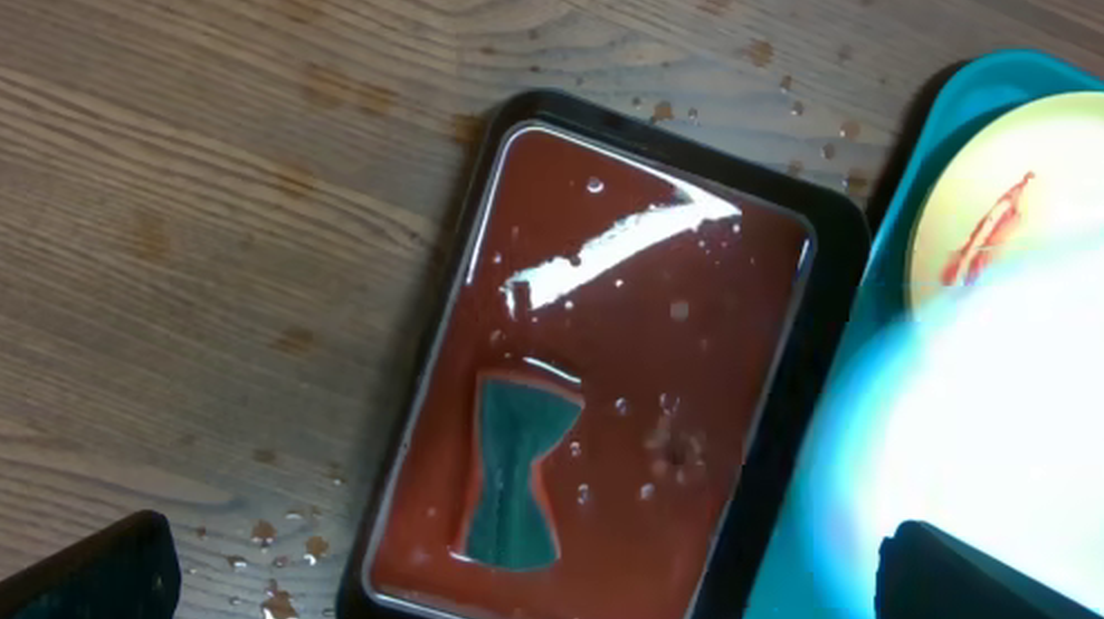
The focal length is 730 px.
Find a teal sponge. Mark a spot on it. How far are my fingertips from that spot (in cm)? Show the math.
Where the fingertips would meet: at (521, 554), depth ~ 9.5 cm
Teal sponge: at (517, 472), depth ~ 36.1 cm
Ahead = object depth - fingertip depth = 36.1 - 9.5 = 26.6 cm
Right of the fingertips ~ -0.5 cm
Down from the fingertips ~ 5.3 cm
Straight-line distance = sqrt(ahead**2 + right**2 + down**2) = sqrt(26.6**2 + (-0.5)**2 + 5.3**2) = 27.1 cm
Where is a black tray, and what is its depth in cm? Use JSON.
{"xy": [419, 454], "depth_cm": 36.2}
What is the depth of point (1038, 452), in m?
0.390
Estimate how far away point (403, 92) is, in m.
0.353
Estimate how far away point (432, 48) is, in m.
0.353
